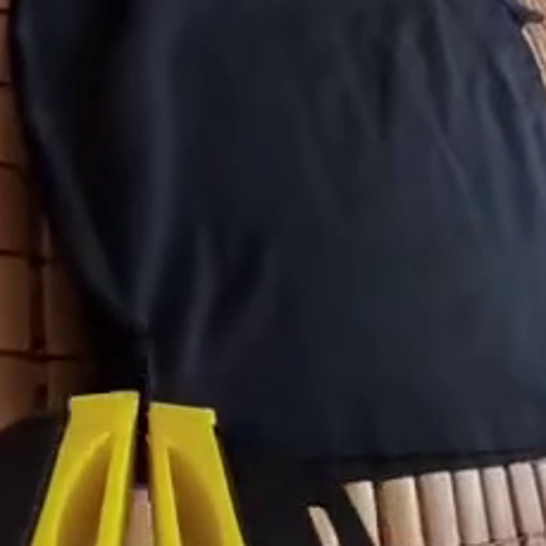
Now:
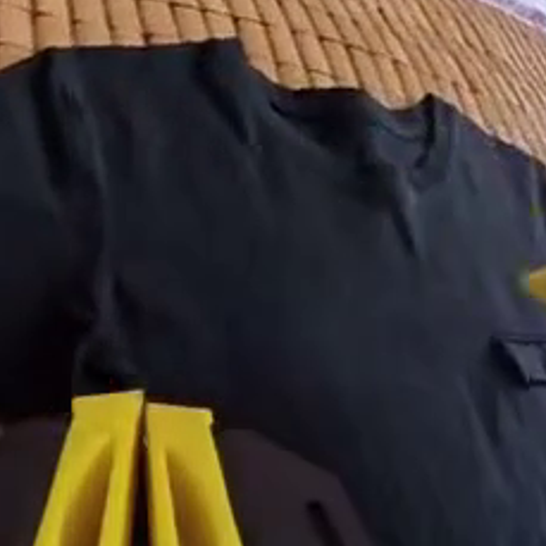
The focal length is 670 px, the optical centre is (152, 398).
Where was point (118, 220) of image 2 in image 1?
out of view
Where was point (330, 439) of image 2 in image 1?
[249, 19]
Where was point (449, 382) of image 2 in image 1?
[364, 35]
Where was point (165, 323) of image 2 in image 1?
out of view
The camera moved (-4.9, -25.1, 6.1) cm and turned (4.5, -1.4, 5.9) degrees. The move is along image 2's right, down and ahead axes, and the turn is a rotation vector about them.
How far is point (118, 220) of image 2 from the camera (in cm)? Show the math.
Same point in image 1: out of view, so can't triangulate
Depth ≈ 36.8 cm
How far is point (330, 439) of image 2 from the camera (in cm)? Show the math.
Same point in image 1: (249, 19)
Lens distortion: too large to triangulate
Depth ≈ 36.6 cm
